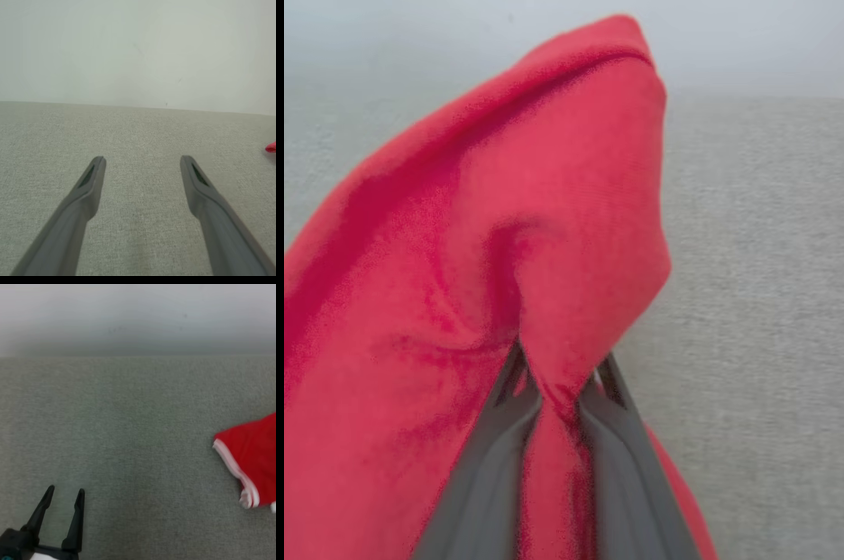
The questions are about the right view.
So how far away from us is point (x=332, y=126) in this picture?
287mm
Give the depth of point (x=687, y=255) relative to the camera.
215mm
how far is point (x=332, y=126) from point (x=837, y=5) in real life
492mm
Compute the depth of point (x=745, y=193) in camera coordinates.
235mm
